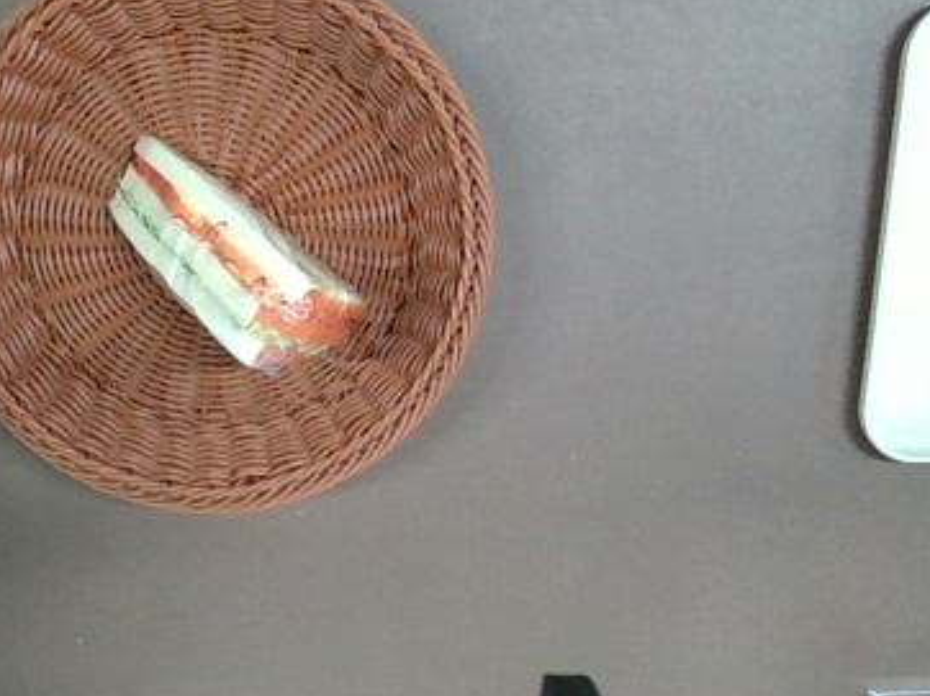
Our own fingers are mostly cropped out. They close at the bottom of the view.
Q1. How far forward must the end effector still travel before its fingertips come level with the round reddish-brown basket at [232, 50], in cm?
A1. 40.0 cm

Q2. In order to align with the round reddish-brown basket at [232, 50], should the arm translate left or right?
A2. Left

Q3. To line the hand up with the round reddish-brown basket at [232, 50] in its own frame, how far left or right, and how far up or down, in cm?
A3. Left: 3.7 cm, up: 16.0 cm

